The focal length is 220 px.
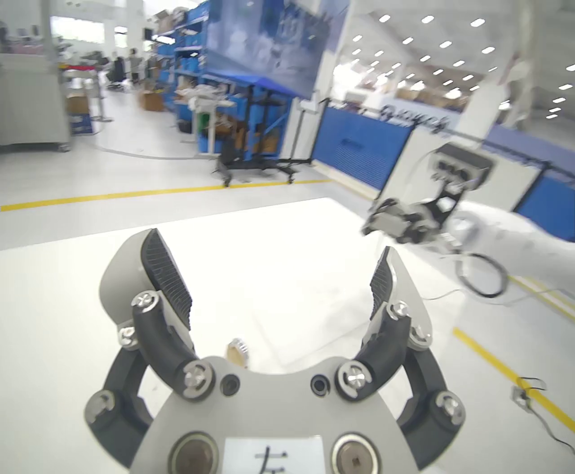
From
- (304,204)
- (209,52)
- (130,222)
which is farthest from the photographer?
(209,52)

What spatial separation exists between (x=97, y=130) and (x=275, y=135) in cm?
264.9

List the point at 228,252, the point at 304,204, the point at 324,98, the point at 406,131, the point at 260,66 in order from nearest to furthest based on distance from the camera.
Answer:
the point at 228,252 < the point at 304,204 < the point at 260,66 < the point at 406,131 < the point at 324,98

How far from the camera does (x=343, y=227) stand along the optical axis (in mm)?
739

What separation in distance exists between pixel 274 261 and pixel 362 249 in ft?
0.991

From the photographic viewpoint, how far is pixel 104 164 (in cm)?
222.8

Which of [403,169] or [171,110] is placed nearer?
[403,169]

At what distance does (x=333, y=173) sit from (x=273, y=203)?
6.231 ft

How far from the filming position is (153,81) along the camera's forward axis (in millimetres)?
5534

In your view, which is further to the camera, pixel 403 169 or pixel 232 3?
pixel 403 169

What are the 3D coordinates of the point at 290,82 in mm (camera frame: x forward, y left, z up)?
(2379, -126, 1759)

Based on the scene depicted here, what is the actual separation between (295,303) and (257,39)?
2526 millimetres

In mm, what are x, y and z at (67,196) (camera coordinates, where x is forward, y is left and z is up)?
(1658, 1737, 332)

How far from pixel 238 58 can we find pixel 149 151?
5.515 feet

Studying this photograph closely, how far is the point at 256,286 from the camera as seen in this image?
0.436 m

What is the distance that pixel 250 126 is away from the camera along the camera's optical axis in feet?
9.531

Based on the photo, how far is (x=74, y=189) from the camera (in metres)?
1.757

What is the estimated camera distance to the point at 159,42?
195.07 inches

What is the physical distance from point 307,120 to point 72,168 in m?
3.144

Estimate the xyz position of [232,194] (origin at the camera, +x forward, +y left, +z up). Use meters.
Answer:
(2.325, 0.501, 0.469)

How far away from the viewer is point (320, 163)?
12.877 ft

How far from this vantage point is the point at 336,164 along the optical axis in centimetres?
366.2

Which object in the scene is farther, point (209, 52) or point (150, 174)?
point (150, 174)
